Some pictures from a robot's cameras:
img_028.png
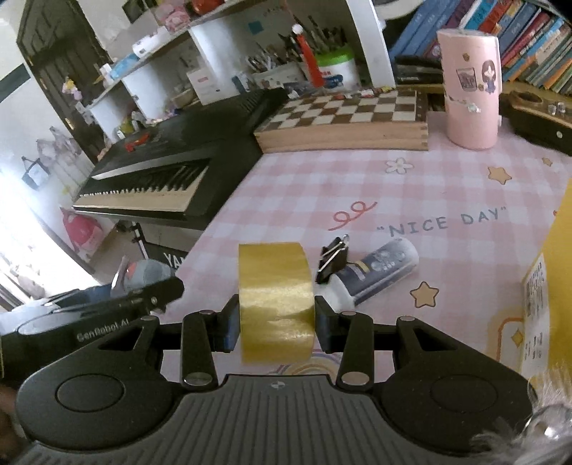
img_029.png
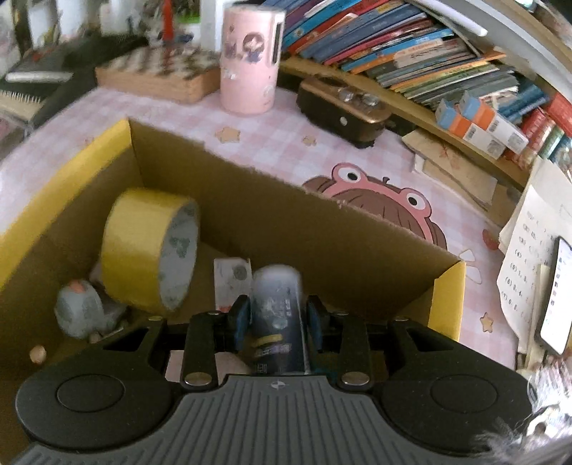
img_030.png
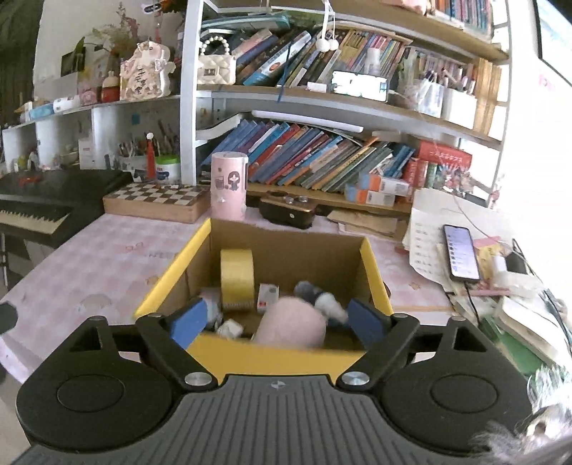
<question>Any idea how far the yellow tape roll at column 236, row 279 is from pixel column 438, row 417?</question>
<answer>The distance is about 12.3 inches.</answer>
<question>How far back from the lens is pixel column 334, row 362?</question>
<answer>Roughly 7.8 inches from the viewpoint.</answer>
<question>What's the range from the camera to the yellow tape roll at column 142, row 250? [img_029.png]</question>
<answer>Close to 5.5 inches.</answer>
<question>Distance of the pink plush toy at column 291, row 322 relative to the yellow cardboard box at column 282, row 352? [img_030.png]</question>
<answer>About 3.6 inches.</answer>
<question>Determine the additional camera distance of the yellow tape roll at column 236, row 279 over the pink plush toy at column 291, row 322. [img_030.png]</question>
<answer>The yellow tape roll at column 236, row 279 is 2.0 inches farther back.</answer>
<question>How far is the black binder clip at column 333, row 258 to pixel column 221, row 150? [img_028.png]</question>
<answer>About 12.8 inches.</answer>
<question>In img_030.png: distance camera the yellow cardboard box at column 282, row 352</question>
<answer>Around 7.7 inches.</answer>
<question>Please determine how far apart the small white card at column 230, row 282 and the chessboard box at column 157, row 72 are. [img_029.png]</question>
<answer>Roughly 15.2 inches.</answer>
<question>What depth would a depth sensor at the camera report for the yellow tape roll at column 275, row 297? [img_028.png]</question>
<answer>Around 4.9 inches.</answer>
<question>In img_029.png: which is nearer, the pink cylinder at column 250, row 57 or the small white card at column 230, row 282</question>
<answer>Should be the small white card.</answer>
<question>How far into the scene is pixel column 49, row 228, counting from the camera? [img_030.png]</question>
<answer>It's about 20.4 inches away.</answer>
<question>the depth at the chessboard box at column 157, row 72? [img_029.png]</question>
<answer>I'd say 14.1 inches.</answer>
